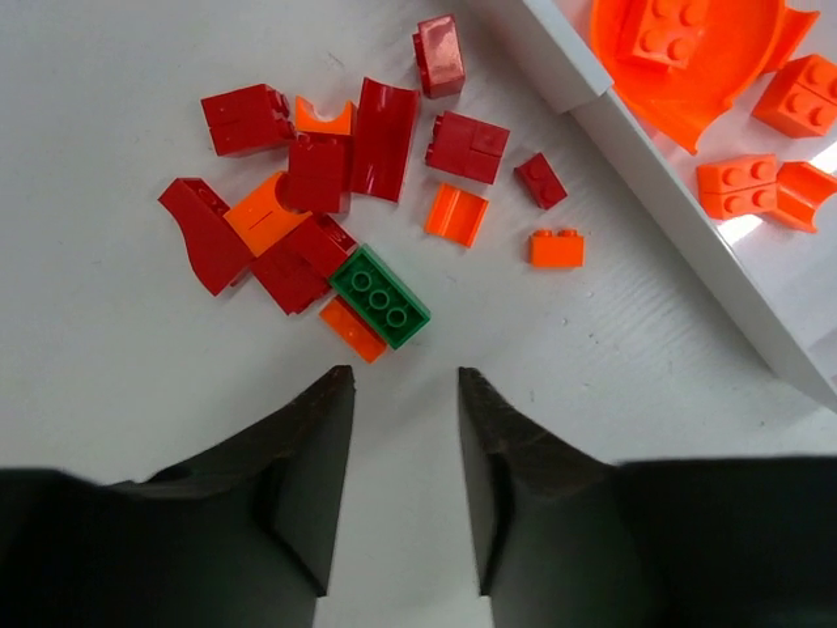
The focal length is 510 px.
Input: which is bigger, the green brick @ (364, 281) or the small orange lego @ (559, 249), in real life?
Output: the green brick
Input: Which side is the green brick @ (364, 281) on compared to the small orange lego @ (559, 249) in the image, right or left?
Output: left
